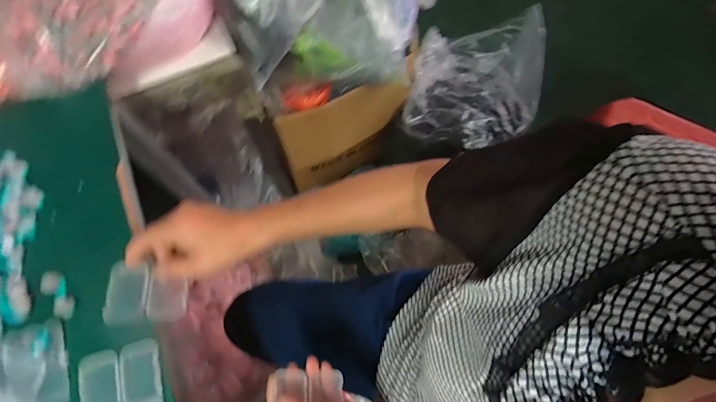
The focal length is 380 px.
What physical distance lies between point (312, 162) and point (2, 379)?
0.786m

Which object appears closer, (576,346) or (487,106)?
(576,346)

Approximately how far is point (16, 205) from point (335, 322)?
1.335 feet

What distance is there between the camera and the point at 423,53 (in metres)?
1.039

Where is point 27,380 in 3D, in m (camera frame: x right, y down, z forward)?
(-0.318, 0.173, 0.355)

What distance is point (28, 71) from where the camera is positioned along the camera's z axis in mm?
471

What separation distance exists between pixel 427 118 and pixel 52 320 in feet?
2.724

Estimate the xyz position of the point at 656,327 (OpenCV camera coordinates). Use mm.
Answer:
(136, 58, 174)

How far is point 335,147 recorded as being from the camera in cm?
102.5

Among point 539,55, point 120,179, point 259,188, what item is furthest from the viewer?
point 539,55

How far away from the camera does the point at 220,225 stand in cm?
37.6

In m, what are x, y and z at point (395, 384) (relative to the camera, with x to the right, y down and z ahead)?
(0.043, 0.211, 0.428)

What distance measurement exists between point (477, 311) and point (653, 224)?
0.484ft

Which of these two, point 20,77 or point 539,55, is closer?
point 20,77

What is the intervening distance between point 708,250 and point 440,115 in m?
0.822

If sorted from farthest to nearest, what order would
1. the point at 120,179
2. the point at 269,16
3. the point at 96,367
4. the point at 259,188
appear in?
the point at 259,188
the point at 269,16
the point at 120,179
the point at 96,367

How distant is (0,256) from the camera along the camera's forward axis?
0.398m

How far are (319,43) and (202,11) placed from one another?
0.844 ft

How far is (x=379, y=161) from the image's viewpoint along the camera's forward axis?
3.922 ft

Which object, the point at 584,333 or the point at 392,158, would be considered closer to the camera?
the point at 584,333

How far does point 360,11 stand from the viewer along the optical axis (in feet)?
2.551

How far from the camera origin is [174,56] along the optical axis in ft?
1.957

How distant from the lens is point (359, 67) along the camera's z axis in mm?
835
